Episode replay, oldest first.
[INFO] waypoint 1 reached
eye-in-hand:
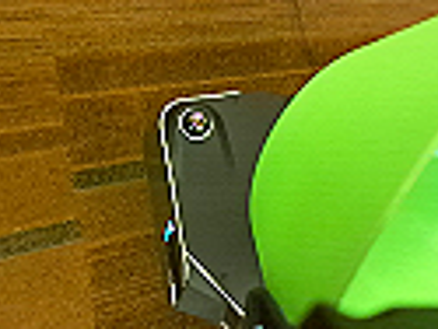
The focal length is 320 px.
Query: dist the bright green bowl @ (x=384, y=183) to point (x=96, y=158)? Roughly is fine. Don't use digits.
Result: Seventy-five centimetres
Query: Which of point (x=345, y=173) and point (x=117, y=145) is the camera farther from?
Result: Point (x=117, y=145)
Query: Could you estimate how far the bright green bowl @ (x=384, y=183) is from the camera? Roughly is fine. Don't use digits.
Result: Nine centimetres
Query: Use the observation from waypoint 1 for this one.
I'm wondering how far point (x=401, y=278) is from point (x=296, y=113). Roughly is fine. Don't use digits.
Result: Eleven centimetres
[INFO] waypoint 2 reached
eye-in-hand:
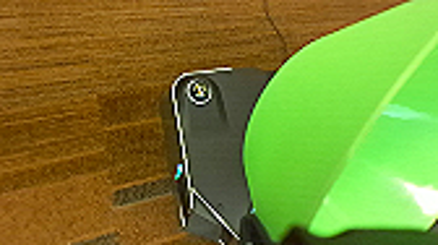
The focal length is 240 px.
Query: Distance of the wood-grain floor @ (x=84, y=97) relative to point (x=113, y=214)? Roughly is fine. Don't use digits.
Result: Thirty-seven centimetres
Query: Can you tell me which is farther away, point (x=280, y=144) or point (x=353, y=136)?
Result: Point (x=280, y=144)
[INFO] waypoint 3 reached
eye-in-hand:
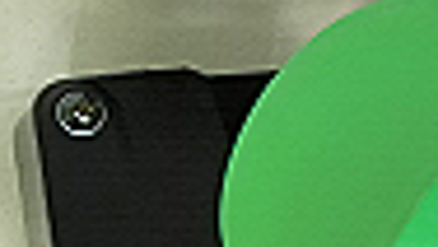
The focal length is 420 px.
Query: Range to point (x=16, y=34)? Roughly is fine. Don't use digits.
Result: Seventy-eight centimetres
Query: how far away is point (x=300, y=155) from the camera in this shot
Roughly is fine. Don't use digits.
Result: Fourteen centimetres
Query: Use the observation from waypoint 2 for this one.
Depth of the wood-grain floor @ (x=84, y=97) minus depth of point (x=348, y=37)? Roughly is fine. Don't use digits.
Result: Sixty-two centimetres
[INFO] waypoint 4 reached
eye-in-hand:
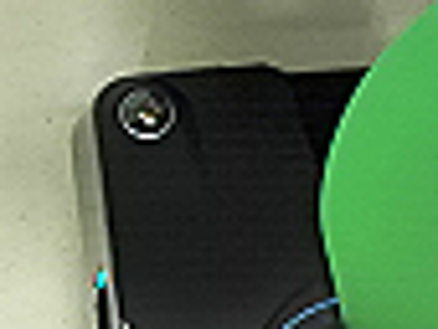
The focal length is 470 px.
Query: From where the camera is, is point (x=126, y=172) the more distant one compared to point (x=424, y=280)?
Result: Yes
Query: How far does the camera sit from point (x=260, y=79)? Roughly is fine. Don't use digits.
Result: Fifty-three centimetres
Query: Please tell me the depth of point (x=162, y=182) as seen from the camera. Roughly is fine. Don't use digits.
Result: Forty-six centimetres
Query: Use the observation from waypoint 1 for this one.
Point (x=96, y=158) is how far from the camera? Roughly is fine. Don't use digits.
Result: Seventy-six centimetres
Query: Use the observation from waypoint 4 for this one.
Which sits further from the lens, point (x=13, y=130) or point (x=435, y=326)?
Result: Point (x=13, y=130)
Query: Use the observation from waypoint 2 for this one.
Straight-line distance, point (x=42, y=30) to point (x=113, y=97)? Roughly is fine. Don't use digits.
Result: Thirty-two centimetres
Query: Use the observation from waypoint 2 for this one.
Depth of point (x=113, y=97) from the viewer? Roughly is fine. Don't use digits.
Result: Seventy-six centimetres
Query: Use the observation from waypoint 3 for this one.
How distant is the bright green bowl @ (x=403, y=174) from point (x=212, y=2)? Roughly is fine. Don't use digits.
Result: Ninety-one centimetres
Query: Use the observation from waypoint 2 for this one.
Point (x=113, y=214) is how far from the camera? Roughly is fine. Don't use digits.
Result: Sixty-eight centimetres
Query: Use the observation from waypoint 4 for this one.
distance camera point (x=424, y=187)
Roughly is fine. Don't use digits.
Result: Ten centimetres
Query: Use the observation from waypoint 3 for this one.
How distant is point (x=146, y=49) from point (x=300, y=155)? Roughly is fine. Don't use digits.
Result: Seventy-eight centimetres
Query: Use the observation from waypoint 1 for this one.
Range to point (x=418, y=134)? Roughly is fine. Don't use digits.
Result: Nine centimetres
